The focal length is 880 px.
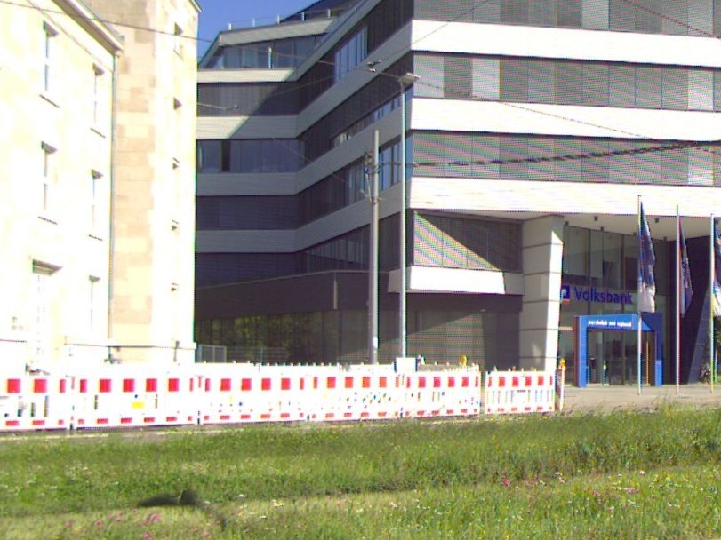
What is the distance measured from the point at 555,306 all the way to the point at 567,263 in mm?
4497

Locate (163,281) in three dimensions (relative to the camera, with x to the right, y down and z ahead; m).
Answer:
(-7.22, 0.51, 35.48)

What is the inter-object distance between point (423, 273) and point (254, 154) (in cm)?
3012

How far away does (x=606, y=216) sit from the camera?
44944 millimetres

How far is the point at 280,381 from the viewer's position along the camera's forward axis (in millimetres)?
18902

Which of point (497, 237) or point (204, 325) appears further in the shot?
point (204, 325)

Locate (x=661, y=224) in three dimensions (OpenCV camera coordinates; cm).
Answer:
(1664, -257, 4673)

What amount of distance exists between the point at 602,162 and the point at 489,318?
31.1ft

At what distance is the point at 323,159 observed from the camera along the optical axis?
5446cm

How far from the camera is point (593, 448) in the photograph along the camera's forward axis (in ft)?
37.2

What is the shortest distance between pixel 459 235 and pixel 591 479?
3573 centimetres

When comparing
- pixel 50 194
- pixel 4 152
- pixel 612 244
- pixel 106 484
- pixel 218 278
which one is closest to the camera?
pixel 106 484

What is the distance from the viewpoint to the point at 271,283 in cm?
4946

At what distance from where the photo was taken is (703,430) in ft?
41.2

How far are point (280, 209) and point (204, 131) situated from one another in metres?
7.22

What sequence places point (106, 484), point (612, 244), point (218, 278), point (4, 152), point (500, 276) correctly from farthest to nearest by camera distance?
point (218, 278), point (612, 244), point (500, 276), point (4, 152), point (106, 484)

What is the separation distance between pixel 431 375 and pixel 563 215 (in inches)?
1035

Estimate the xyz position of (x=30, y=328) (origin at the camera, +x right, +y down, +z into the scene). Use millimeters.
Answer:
(-9621, 1746, 28754)

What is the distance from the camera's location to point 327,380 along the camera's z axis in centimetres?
1925

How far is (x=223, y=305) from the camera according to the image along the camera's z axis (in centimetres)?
5376

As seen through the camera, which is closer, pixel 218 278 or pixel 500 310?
pixel 500 310

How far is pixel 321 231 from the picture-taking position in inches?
2134

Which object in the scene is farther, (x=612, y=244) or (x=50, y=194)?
(x=612, y=244)
